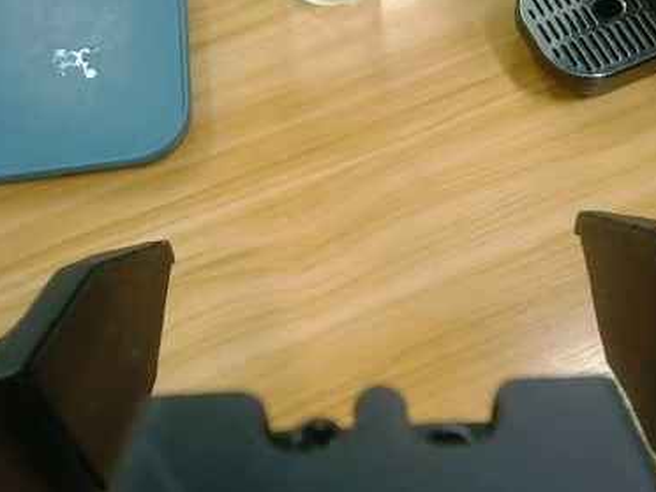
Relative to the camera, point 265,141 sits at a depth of 33.4 cm.
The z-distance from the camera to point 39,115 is 35.2 cm.
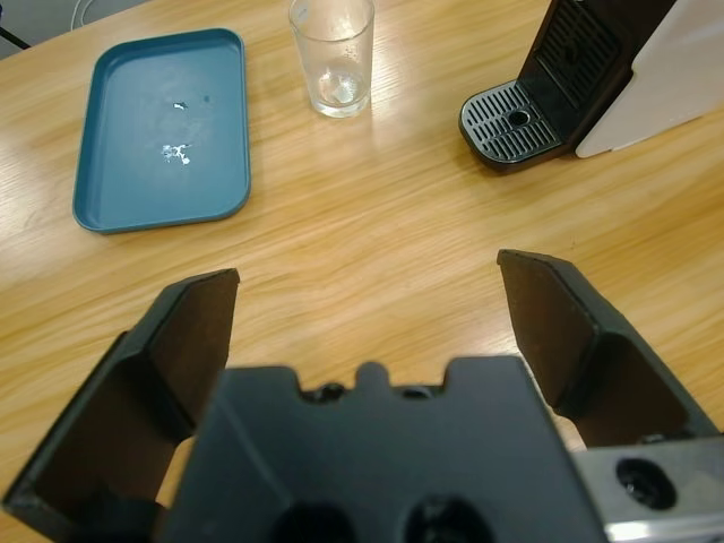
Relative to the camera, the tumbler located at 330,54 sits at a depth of 28.1 cm.
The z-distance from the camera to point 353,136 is 34.5 cm.
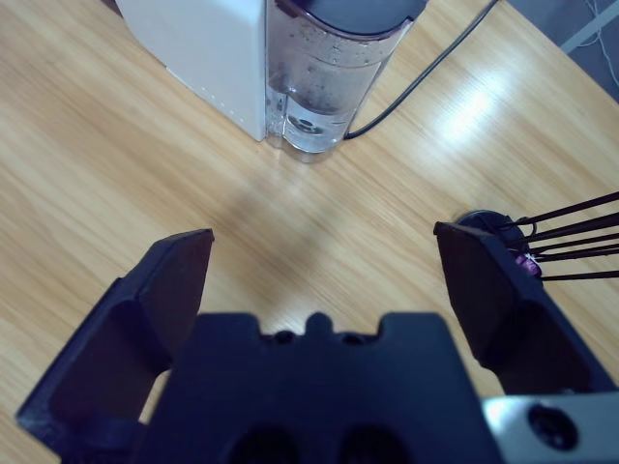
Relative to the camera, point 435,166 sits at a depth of 34.3 cm.
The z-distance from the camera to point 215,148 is 29.8 cm.
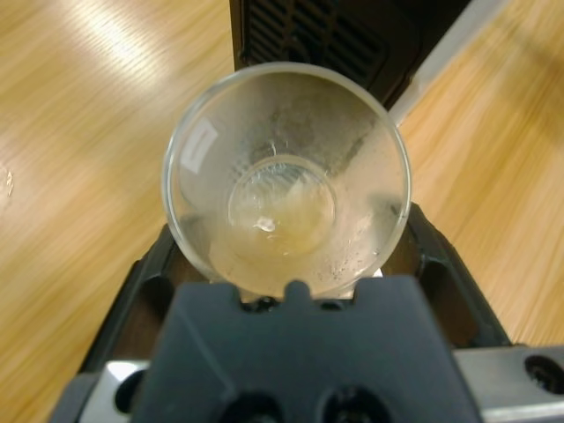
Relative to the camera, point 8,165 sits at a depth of 16.7 cm.
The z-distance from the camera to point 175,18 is 20.9 cm.
